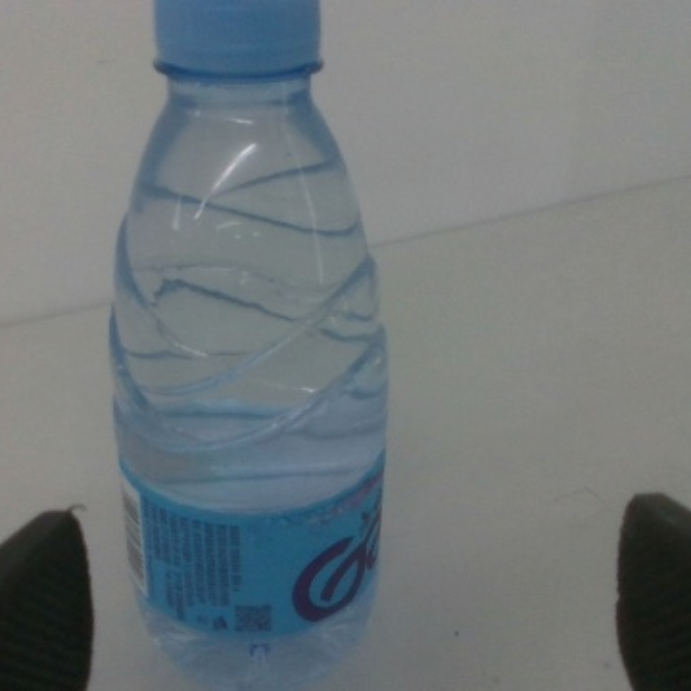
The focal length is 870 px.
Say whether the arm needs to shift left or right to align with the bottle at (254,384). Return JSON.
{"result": "left"}
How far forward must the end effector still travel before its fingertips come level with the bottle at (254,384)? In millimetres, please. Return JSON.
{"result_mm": 66}
